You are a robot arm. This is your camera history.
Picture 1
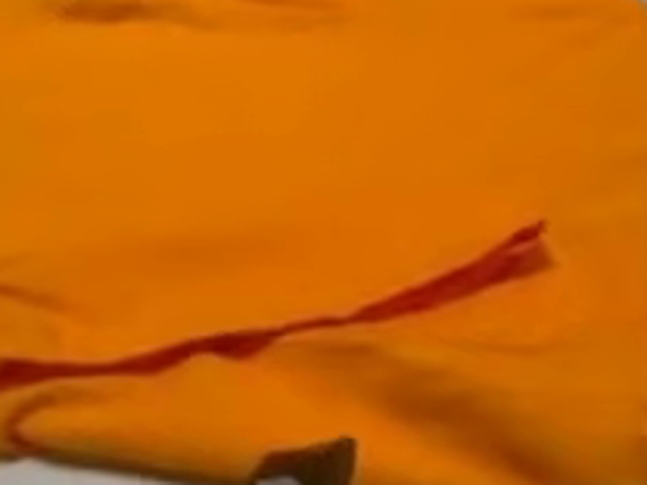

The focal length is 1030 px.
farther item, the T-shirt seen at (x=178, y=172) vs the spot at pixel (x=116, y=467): The T-shirt seen at (x=178, y=172).
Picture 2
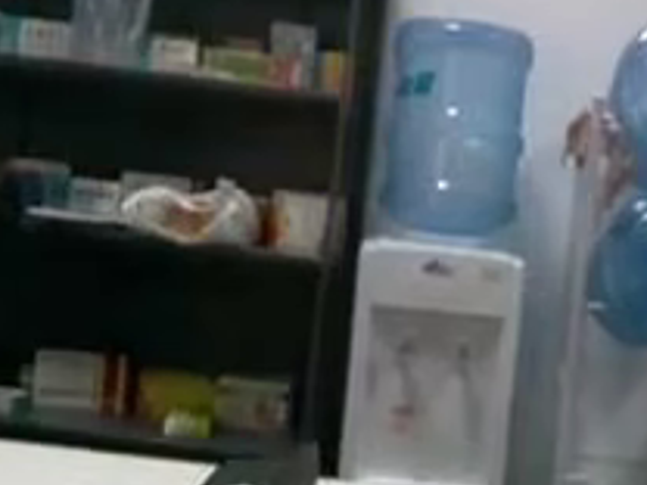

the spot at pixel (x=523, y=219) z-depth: 212 centimeters.
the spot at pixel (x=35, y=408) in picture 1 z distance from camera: 28 centimeters.
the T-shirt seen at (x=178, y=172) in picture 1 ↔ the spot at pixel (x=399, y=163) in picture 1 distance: 8 centimeters.
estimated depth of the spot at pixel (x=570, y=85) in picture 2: 209 centimeters.
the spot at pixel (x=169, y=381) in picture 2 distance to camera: 215 centimeters.
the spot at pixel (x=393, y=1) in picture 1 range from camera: 48 centimeters.
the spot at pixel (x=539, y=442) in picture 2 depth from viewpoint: 210 centimeters.
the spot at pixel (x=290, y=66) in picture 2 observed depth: 203 centimeters.
